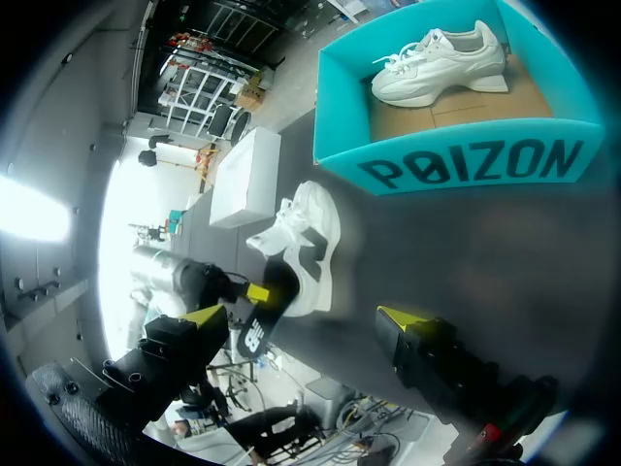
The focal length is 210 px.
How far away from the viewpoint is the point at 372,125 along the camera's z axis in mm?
361

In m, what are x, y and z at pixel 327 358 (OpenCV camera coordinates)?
(0.053, 0.277, 0.401)

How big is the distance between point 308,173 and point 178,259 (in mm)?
380

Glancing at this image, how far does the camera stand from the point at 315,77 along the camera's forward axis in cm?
182.6

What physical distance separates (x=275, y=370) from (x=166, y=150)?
16.174ft

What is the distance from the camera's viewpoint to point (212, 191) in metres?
1.25

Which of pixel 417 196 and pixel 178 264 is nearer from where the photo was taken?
pixel 417 196

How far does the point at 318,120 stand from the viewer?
0.877ft

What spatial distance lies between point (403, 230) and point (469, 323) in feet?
0.62

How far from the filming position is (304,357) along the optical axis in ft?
1.49

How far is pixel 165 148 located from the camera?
373.4 centimetres

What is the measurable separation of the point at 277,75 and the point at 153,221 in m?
3.83

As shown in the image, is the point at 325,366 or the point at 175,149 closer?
the point at 325,366

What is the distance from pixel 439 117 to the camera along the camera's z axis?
0.842 feet

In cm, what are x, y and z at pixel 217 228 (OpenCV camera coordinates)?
(-46.7, -3.8, 104.4)

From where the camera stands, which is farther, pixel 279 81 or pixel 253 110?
pixel 253 110

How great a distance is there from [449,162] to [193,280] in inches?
18.11

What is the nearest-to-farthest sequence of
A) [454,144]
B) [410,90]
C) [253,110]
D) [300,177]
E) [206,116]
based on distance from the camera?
[454,144] < [410,90] < [300,177] < [253,110] < [206,116]

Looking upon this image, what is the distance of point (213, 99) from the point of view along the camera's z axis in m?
3.03

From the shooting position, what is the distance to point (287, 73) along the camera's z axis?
2345mm

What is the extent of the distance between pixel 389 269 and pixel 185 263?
404 millimetres

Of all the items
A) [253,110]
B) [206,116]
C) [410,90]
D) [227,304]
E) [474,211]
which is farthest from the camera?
[206,116]

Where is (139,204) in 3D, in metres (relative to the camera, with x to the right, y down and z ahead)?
(-3.625, -0.688, 3.402)
